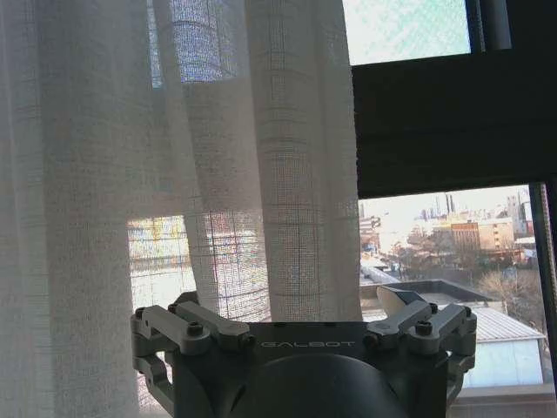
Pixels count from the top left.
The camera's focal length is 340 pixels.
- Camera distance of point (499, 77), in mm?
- 332 millimetres.
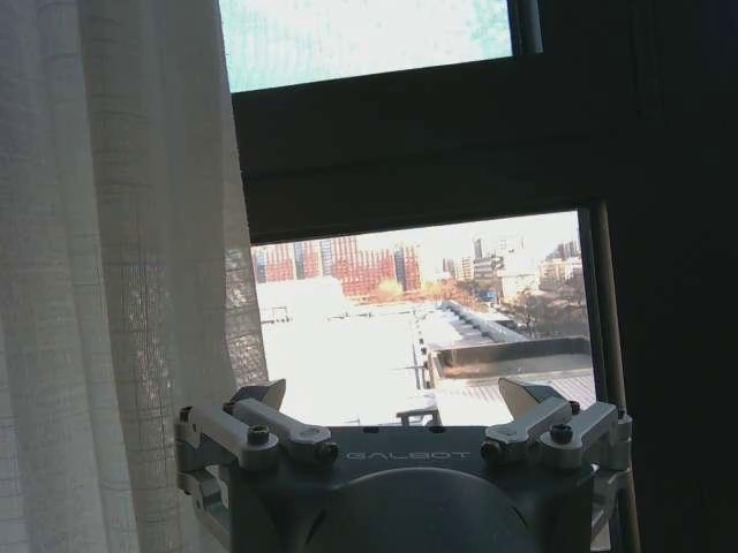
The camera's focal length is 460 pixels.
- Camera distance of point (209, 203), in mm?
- 312 millimetres.
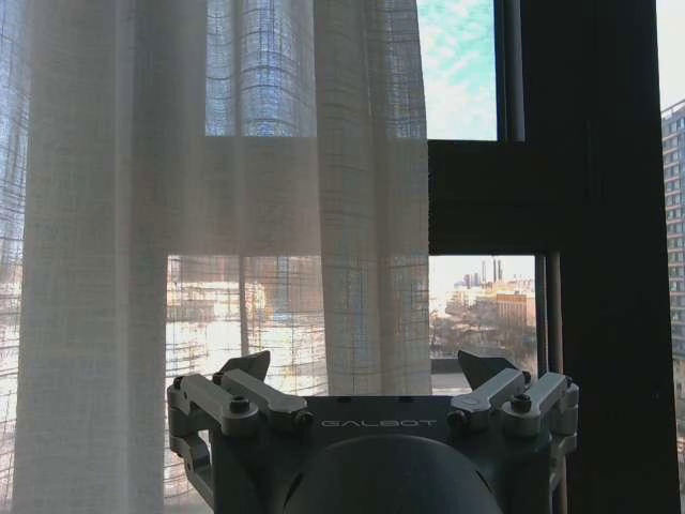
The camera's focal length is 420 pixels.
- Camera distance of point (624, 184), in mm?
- 485 millimetres.
